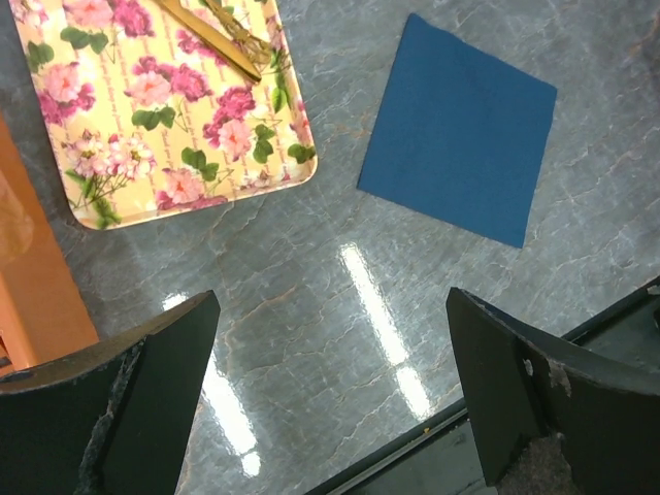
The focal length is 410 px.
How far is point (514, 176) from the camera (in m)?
0.454
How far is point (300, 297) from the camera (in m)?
0.388
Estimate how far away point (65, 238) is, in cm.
34.1
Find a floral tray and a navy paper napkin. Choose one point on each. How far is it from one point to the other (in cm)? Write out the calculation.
Floral tray: at (159, 131), depth ≈ 35.8 cm
Navy paper napkin: at (457, 144), depth ≈ 43.7 cm
Difference across the image ≈ 28.9 cm
Depth difference = 43.7 − 35.8 = 7.9 cm
Straight-line distance = √(difference across the image² + depth difference²) = √(28.9² + 7.9²) = 30.0 cm
